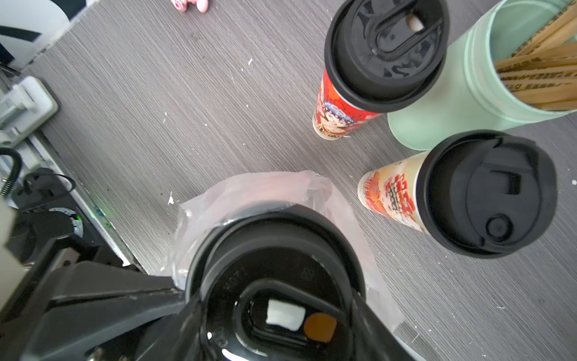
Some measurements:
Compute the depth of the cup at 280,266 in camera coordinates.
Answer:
Approximately 84 mm
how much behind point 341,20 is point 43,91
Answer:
Approximately 180 mm
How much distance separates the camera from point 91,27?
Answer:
Approximately 336 mm
